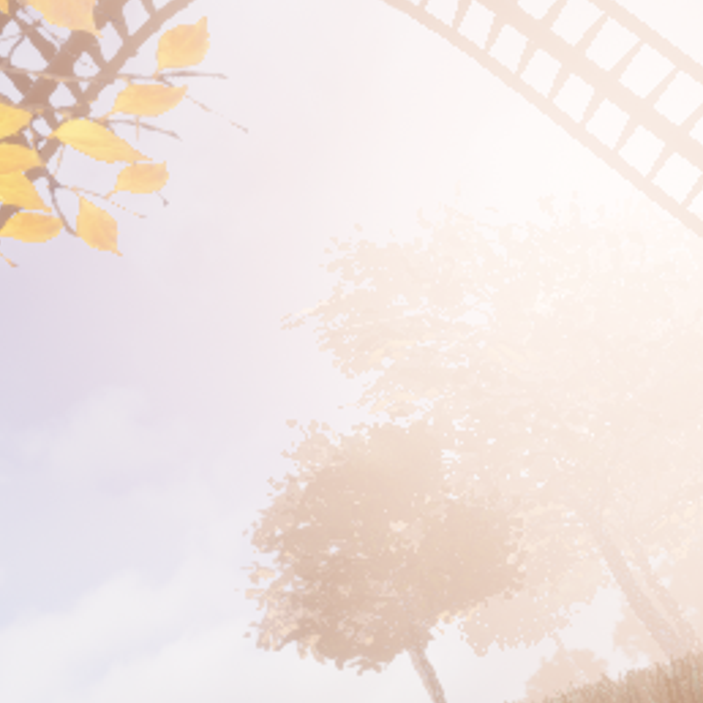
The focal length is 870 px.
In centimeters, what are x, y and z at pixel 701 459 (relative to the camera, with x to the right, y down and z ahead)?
(1821, 606, 4592)

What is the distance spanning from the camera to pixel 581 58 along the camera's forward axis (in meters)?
18.7

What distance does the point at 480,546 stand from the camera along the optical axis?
29.1 metres

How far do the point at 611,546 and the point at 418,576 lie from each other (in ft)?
43.8

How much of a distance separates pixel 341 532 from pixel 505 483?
1932 cm

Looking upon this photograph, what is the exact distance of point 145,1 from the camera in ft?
65.2

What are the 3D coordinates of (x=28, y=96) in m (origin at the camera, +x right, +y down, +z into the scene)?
(-6.04, -4.49, 17.25)

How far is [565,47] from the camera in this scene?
18.8 metres

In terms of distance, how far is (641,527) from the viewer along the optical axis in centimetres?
5011

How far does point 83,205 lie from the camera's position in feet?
18.3

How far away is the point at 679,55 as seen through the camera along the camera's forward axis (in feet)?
61.3

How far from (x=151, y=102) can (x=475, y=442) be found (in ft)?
110

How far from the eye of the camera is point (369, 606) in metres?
33.3

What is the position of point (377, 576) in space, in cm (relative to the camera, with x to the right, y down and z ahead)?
(86, 789, 2901)

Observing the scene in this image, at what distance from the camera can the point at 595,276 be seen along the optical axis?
40.9 metres
